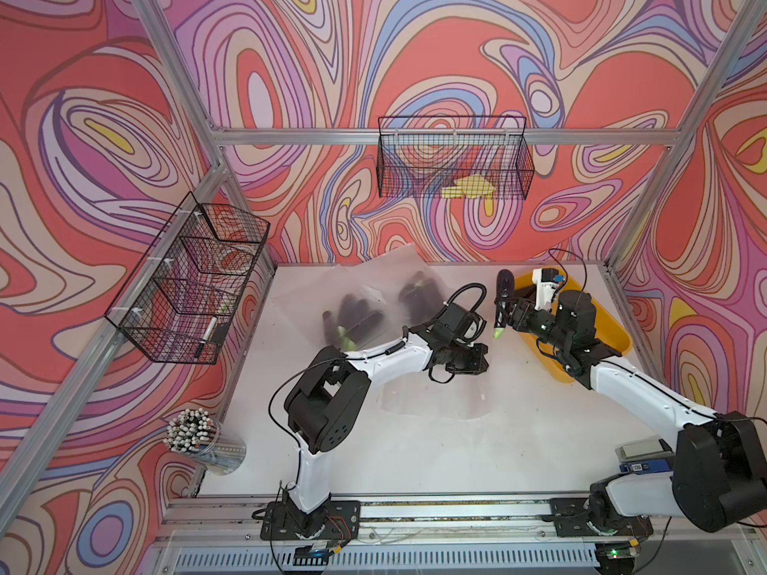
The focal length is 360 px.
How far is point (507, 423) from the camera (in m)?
0.885
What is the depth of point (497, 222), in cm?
114.4
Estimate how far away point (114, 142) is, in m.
0.643
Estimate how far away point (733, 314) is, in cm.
76.5
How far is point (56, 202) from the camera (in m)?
0.540
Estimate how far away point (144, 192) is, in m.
0.709
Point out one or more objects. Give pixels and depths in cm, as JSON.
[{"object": "yellow item in basket", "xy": [470, 186], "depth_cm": 92.7}, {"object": "clear cup of sticks", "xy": [196, 433], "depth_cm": 69.3}]
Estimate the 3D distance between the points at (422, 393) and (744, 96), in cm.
97.0
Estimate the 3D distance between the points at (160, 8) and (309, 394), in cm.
82.8
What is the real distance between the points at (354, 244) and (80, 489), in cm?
86.1
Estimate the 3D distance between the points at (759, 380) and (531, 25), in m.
0.865
